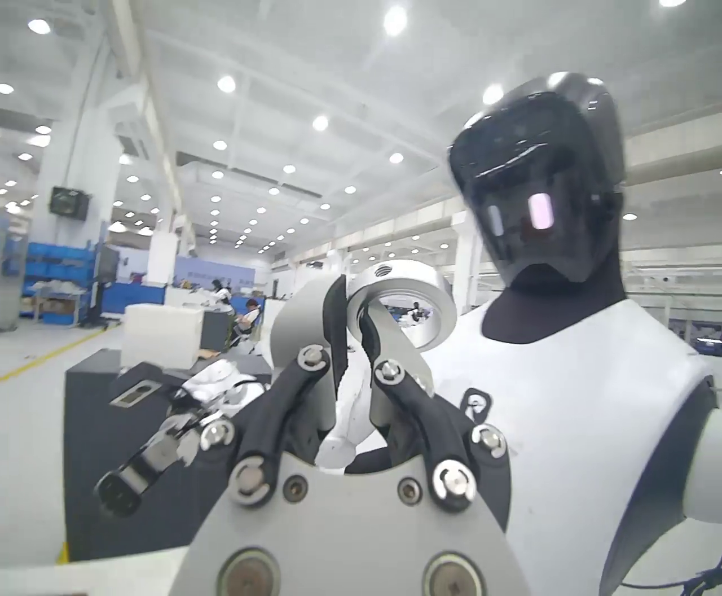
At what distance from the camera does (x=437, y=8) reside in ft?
10.332

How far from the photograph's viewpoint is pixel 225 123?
5.519 m

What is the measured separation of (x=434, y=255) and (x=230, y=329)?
634.6 centimetres

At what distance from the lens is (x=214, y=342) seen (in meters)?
3.240

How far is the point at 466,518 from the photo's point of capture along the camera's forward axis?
2.19 inches

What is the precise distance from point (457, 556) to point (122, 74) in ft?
22.641

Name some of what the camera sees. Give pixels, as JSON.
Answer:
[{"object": "large silver metal ring", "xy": [403, 306]}]

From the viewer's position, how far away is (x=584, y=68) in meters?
3.455

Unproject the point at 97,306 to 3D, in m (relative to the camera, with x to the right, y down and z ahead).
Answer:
(-5.387, 0.098, 5.437)

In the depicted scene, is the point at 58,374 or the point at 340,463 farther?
the point at 58,374

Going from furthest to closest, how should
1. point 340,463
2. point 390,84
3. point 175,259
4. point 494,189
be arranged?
point 175,259
point 390,84
point 340,463
point 494,189

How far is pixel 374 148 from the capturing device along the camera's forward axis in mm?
5750

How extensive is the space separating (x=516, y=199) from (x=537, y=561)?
0.342m

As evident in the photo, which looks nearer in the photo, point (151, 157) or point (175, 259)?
point (151, 157)

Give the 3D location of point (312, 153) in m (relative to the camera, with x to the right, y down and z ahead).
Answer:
(-0.889, -3.414, 6.112)

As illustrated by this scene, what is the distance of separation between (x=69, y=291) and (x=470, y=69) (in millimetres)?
8012

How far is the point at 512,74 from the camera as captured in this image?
3.806 m

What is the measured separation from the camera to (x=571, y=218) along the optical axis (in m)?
0.264
